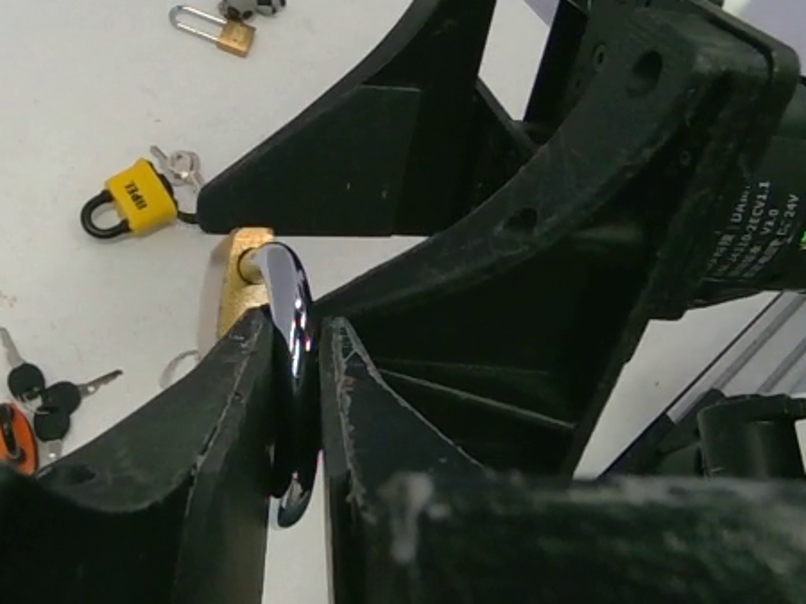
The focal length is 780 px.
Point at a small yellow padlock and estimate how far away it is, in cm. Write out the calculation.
Position in the image: (137, 190)
Edges: (83, 227), (169, 183)
Size in pixels = √((169 − 83)² + (227 − 183)²) = 97 px
Real size ≈ 6.9 cm
Distance = focal length × real size ÷ size in pixels = 780 × 6.9 ÷ 97 = 55.5 cm
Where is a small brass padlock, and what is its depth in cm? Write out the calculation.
Position in the image: (237, 34)
Edges: (170, 16), (252, 43)
Size in pixels = √((252 − 170)² + (43 − 16)²) = 86 px
Real size ≈ 7.4 cm
Distance = focal length × real size ÷ size in pixels = 780 × 7.4 ÷ 86 = 67.1 cm
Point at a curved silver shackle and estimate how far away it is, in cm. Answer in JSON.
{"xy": [283, 280], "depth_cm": 14.5}
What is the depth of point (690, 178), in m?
0.12
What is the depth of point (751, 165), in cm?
12.2
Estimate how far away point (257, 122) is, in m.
0.65
